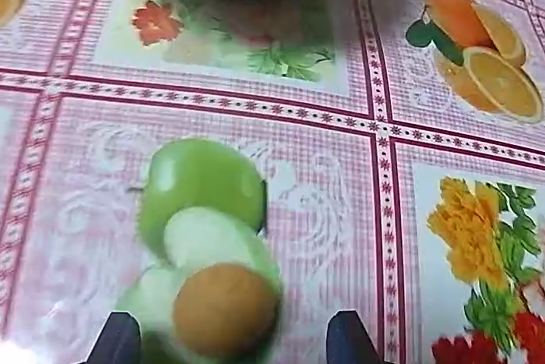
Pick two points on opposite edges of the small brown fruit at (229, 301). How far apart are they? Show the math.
True size ≈ 2.7 cm
Edge pixels: (207, 358), (244, 266)
Size in pixels = √((244 - 207)² + (358 - 266)²) = 99 px
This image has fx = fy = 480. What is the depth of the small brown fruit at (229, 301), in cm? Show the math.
Distance from the camera = focal length · true size / size in pixels = 480 · 2.7 / 99 = 13.1 cm
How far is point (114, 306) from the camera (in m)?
0.14
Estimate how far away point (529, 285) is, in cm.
15.7
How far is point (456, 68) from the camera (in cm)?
19.7
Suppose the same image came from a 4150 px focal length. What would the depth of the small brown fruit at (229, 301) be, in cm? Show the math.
Distance from the camera = focal length · true size / size in pixels = 4150 · 2.7 / 99 = 113.2 cm
